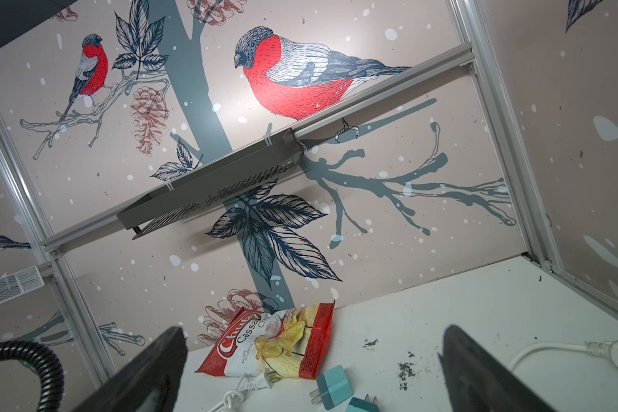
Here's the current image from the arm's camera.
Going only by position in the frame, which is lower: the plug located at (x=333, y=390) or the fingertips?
the plug located at (x=333, y=390)

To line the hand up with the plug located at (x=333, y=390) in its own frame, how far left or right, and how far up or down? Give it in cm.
3.2 cm to the right / 32.9 cm down

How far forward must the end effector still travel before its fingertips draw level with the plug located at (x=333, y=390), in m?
0.153 m

